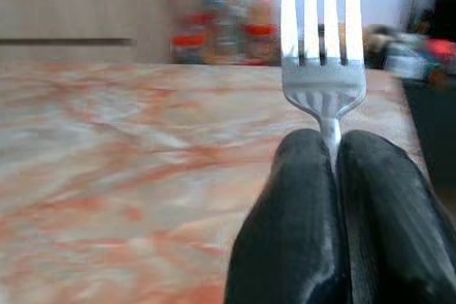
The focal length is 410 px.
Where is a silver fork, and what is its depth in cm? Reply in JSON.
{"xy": [327, 89], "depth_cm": 11.7}
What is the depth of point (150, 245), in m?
0.323
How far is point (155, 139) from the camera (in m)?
0.512
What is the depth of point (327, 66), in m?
0.121
